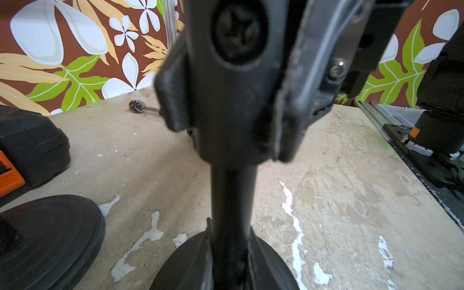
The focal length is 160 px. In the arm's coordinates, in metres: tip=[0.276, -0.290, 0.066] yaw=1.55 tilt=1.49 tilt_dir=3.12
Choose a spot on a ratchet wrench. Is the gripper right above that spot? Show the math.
Ratchet wrench: pixel (140, 106)
Where the gripper would land: (228, 285)
Gap right in the picture: about -0.213 m
Gap up in the picture: about 0.320 m
Picture right, in the arm's axes = (cos(yaw), sin(yaw)) = (cos(1.55), sin(1.55)) = (0.021, 1.000)
Picture up, in the arm's axes = (-sin(yaw), cos(yaw)) = (-1.000, 0.021)
Move = gap right * picture right + gap up * picture up = -0.213 * (0.021, 1.000) + 0.320 * (-1.000, 0.021) = (-0.324, -0.206) m
New position = tip + move = (0.276, -0.290) + (-0.324, -0.206) = (-0.048, -0.496) m
Length of the move = sqrt((-0.324)^2 + (-0.206)^2) = 0.384 m
Lined up (within 0.02 m)? 0.384 >= 0.02, so no
